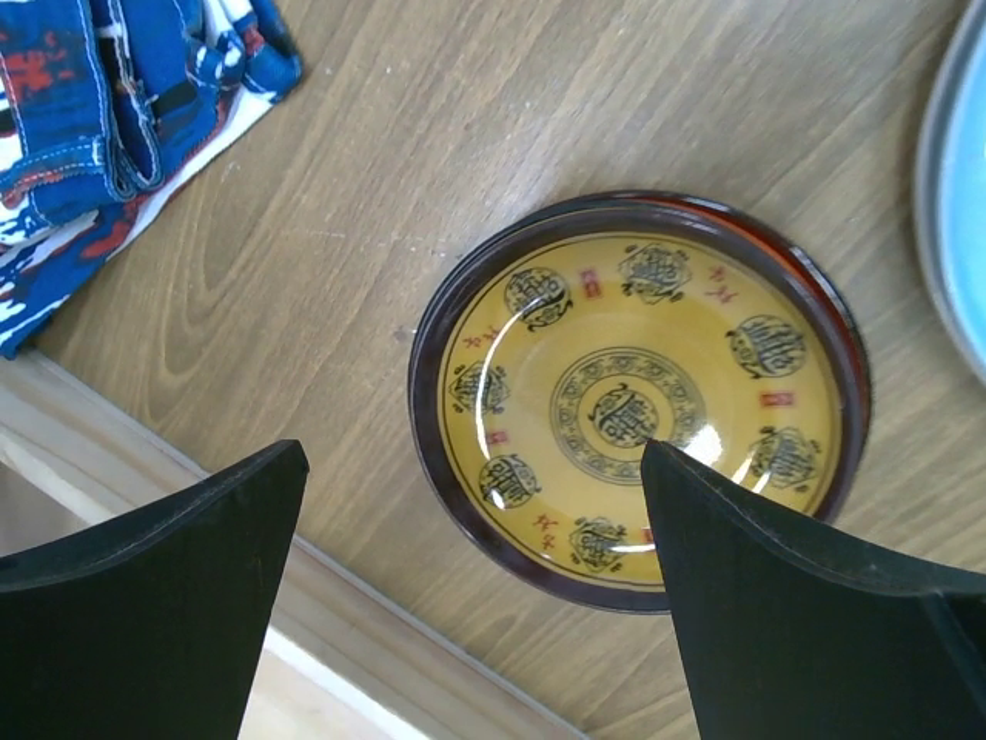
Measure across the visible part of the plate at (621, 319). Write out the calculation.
Physical span ≈ 15.5 cm
Edges: (443, 500), (828, 281)
Span in pixels = √((828 − 443)² + (500 − 281)²) = 443 px
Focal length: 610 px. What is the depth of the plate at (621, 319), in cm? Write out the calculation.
Distance from the camera = focal length × physical span ÷ span in pixels = 610 × 15.5 ÷ 443 = 21.3 cm
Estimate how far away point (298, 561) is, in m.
0.312
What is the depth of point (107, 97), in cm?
22.6
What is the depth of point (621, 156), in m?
0.208
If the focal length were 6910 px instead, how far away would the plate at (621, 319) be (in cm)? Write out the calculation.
Distance from the camera = focal length × physical span ÷ span in pixels = 6910 × 15.5 ÷ 443 = 241.8 cm
